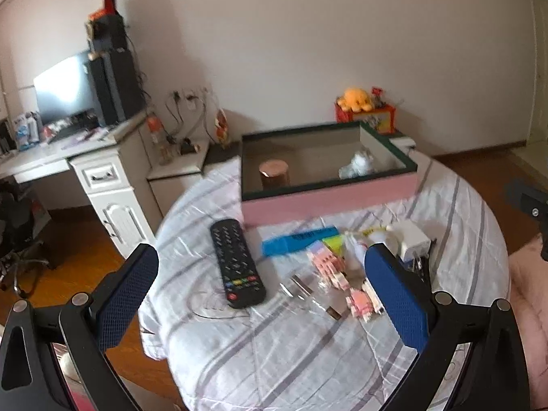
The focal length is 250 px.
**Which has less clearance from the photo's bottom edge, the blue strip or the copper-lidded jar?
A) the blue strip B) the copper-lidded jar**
A) the blue strip

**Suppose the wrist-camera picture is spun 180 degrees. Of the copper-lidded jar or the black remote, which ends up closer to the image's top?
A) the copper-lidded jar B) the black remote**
B) the black remote

